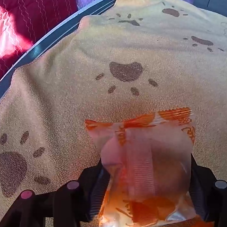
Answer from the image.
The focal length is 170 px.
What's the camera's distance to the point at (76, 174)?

124 mm.

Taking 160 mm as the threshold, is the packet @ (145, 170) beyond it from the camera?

No.

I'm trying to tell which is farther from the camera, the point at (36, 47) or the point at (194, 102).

The point at (36, 47).

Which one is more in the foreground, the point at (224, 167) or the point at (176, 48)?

The point at (224, 167).

